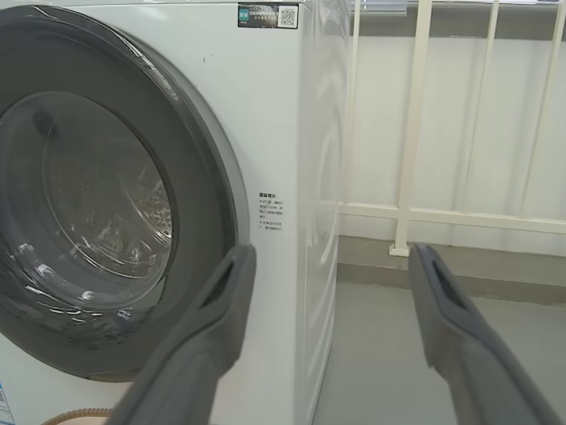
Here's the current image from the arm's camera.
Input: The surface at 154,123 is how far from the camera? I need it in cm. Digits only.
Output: 41.7
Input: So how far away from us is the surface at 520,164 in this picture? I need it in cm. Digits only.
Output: 114.6
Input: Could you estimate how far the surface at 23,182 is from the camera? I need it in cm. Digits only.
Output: 58.4
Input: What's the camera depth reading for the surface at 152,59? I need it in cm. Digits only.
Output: 39.7
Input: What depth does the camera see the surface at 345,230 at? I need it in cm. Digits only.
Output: 132.5
